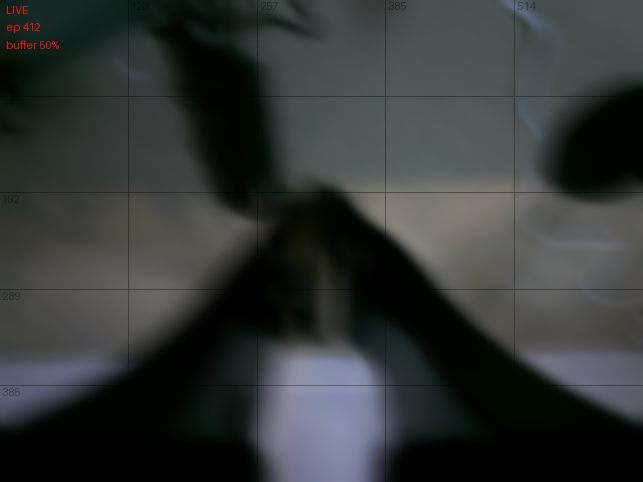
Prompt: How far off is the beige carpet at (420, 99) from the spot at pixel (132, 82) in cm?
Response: Around 43.8 cm.

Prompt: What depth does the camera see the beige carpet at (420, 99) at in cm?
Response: Around 57.4 cm.

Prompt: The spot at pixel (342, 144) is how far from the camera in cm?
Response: Around 61.9 cm.

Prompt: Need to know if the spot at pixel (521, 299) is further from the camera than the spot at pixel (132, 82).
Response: Yes.

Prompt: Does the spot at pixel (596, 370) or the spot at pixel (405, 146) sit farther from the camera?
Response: The spot at pixel (596, 370).

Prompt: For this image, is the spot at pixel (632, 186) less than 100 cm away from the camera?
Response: Yes.

